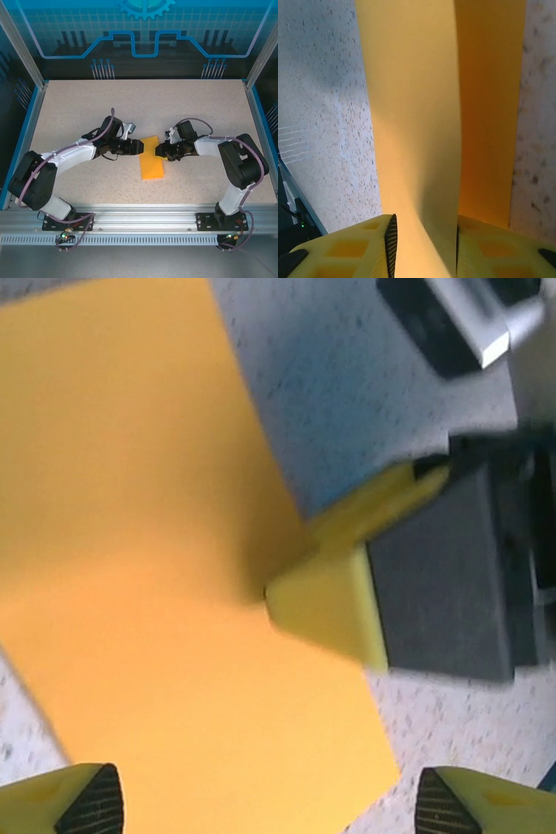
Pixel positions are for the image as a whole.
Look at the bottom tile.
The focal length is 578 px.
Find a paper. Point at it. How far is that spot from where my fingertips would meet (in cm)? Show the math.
Where the fingertips would meet: at (268, 794), depth ≈ 9.3 cm
Paper: at (113, 510), depth ≈ 17.1 cm
Ahead = object depth - fingertip depth = 17.1 - 9.3 = 7.8 cm
Right of the fingertips ≈ -4.5 cm
Down from the fingertips ≈ -5.6 cm
Straight-line distance = sqrt(ahead^2 + right^2 + down^2) = sqrt(7.8^2 + (-4.5)^2 + (-5.6)^2) = 10.6 cm
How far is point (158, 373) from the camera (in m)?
0.18
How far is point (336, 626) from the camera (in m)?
0.16
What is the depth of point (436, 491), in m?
0.15
